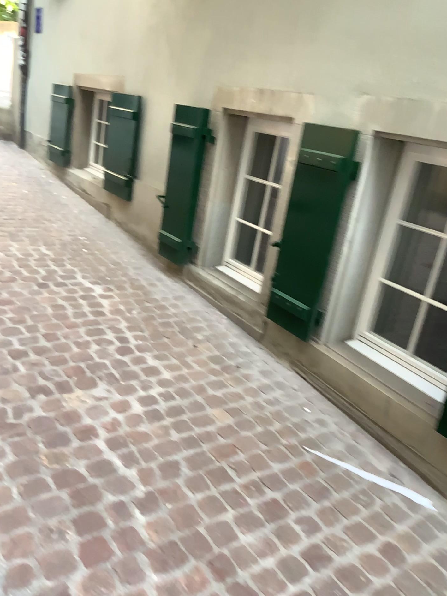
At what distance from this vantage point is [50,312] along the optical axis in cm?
276

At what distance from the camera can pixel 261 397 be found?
2405 mm

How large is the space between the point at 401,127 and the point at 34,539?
1.99 meters

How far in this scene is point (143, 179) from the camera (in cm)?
419

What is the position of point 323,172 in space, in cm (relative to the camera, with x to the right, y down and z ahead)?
(47, -60, 239)

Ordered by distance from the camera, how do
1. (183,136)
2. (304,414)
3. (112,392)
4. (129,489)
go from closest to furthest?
(129,489), (112,392), (304,414), (183,136)

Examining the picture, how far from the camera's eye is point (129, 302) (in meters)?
3.09

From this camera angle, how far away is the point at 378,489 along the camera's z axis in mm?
1938

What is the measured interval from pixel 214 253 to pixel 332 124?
4.36 ft

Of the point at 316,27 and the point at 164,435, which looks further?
the point at 316,27

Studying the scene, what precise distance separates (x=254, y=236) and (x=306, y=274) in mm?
1014

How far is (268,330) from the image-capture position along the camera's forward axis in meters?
2.89

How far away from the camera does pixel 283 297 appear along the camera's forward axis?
8.93 feet

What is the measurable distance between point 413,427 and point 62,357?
1.58m

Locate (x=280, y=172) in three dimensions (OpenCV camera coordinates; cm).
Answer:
(39, -86, 343)

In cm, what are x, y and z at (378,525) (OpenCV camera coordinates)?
(54, 79, 177)

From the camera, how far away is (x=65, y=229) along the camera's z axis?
13.5 ft

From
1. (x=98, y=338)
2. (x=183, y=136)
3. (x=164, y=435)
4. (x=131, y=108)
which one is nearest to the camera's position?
(x=164, y=435)

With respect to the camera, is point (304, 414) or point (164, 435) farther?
point (304, 414)

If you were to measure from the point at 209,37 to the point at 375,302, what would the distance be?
196 centimetres

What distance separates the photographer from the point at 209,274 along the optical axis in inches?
136

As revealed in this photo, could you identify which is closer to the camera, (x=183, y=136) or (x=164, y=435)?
(x=164, y=435)

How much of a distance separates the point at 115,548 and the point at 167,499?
261mm
